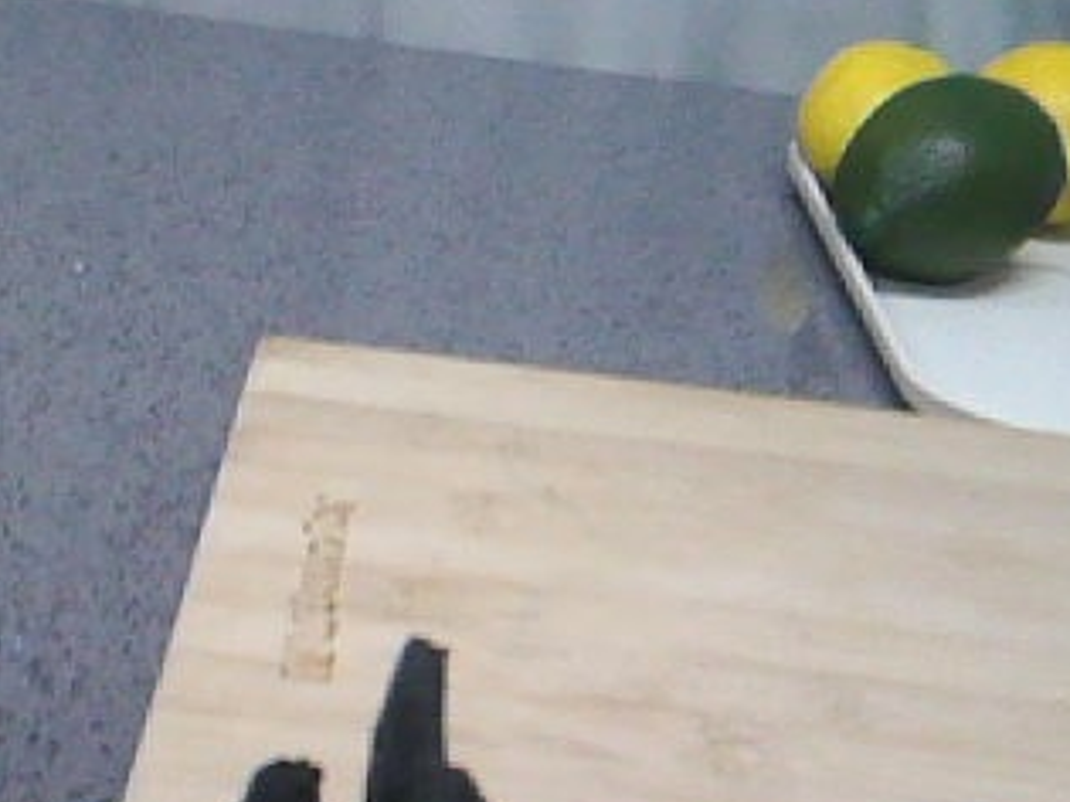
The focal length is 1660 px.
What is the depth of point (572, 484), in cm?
38.8
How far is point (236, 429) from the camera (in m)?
0.393
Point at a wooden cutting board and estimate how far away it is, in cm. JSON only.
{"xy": [908, 735], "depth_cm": 31.6}
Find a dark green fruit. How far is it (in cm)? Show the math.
Pixel: (956, 171)
Edge pixels: (866, 261), (1027, 100)
Size in pixels = √((1027 − 866)² + (261 − 100)²) = 228 px
True size ≈ 7.1 cm
Distance from the camera = focal length × true size / size in pixels = 1660 × 7.1 / 228 = 51.7 cm
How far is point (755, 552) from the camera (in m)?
0.369
